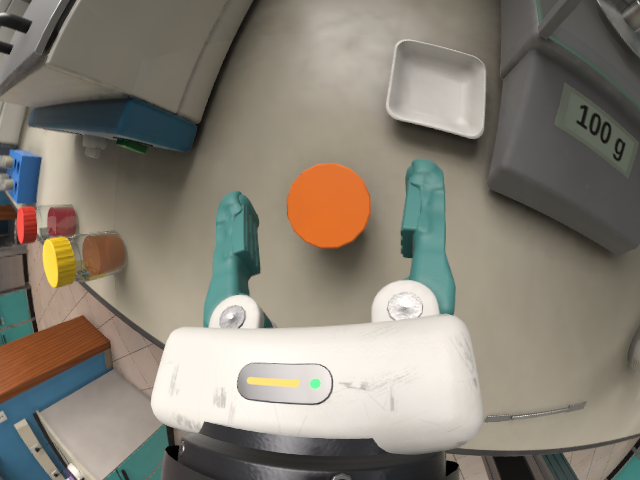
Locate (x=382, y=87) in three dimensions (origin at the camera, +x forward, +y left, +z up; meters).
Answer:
(0.194, -0.053, 0.130)

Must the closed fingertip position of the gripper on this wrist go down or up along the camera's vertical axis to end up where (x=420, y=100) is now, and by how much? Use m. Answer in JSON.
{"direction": "up", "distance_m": 0.093}

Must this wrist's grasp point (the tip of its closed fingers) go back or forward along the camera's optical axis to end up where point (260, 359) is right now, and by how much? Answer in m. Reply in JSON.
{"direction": "back", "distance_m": 0.073}

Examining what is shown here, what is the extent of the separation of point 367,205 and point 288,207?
5.0 centimetres

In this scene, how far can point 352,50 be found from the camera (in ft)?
0.638

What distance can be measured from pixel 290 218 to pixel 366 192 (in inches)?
2.01

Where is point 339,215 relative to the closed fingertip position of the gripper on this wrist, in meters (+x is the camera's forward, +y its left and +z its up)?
(0.042, -0.009, -0.007)

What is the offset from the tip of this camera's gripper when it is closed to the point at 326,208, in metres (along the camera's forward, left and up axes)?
(0.043, -0.001, -0.003)

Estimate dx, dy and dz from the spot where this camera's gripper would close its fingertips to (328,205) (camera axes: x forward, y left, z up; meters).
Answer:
(0.042, -0.002, -0.001)

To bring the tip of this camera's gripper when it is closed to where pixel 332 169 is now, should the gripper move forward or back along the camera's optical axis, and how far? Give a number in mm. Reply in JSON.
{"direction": "forward", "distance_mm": 40}

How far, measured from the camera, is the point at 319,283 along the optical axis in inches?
8.73

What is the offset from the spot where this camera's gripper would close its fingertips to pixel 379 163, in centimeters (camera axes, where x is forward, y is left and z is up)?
(8.1, -4.5, 3.9)

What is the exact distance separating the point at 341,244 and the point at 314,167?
0.052 metres

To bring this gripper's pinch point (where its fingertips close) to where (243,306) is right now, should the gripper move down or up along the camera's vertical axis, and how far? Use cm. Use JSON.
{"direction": "down", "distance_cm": 4.3}

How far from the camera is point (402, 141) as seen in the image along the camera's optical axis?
0.643 feet

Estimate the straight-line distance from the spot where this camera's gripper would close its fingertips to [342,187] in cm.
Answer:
4.2

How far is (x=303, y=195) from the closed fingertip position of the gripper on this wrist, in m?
0.047

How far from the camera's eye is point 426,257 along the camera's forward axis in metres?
0.075

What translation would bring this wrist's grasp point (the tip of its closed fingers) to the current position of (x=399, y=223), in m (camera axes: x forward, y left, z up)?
(0.083, -0.060, -0.009)

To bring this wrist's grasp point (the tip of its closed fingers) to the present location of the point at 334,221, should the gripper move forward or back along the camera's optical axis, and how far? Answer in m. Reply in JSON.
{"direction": "forward", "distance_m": 0.043}
